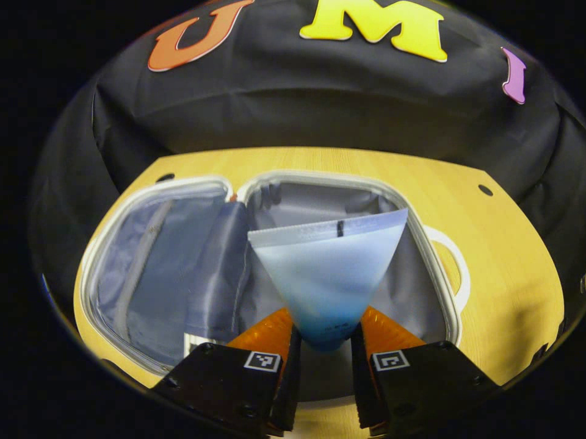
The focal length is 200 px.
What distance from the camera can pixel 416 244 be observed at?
16.7cm

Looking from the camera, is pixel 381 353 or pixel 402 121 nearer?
pixel 381 353

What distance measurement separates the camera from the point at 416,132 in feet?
1.187

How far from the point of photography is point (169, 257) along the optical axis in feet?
0.589

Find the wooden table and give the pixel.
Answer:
[508, 256]

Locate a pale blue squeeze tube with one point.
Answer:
(327, 277)

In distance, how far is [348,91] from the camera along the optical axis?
31.4 centimetres

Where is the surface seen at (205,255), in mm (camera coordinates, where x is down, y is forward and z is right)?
(35, 157, -79)

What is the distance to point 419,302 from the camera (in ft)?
0.455

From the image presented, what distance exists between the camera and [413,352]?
5.3cm

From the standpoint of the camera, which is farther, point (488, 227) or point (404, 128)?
point (404, 128)

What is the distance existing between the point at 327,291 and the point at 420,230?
15.6cm

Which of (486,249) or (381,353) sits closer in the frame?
(381,353)

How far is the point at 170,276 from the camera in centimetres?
16.3

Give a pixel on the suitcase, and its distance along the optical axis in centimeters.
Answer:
[168, 260], 17.7 centimeters

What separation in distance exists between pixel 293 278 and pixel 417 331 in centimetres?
16.0

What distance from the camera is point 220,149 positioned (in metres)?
0.446

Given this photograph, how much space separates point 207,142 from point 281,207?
327mm

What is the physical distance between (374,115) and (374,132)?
0.048 meters

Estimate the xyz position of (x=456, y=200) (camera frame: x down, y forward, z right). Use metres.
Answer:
(-0.048, 0.291, 0.329)
